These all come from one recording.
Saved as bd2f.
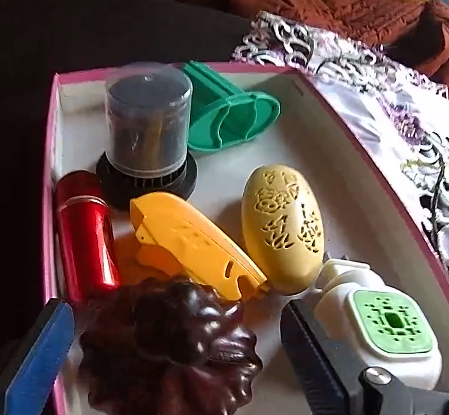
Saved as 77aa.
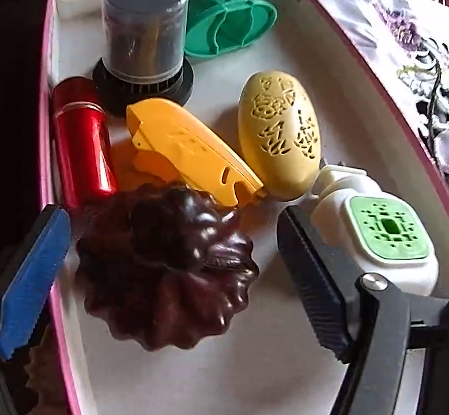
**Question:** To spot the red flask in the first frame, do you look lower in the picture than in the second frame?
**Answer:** yes

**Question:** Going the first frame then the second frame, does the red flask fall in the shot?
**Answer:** no

